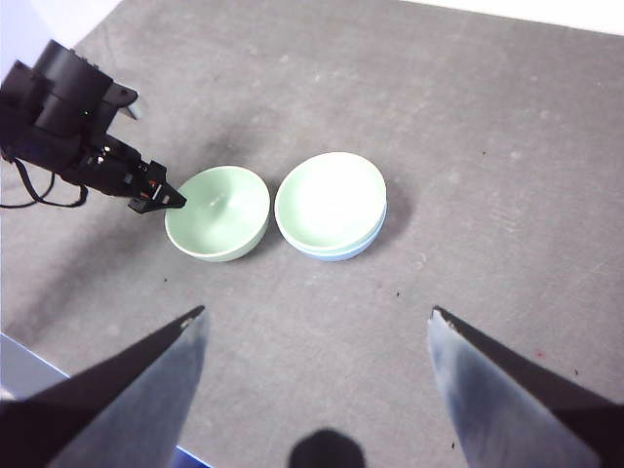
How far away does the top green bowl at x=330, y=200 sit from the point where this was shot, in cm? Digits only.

58

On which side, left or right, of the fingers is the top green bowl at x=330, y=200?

right

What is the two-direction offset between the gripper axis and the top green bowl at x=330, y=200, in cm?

right: 1, then down: 10

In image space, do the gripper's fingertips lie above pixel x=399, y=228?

no

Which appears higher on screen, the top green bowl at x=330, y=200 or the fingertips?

the top green bowl at x=330, y=200

